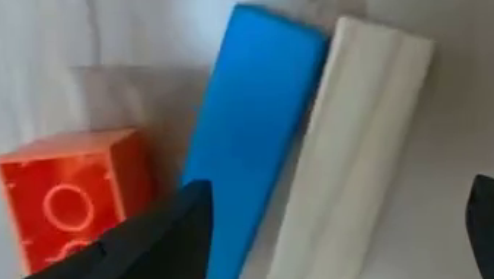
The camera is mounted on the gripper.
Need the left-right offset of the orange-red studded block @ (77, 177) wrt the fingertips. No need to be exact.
left by 7 centimeters

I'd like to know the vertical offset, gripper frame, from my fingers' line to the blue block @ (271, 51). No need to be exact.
up by 3 centimeters

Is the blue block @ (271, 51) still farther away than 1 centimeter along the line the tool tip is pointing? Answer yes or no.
yes

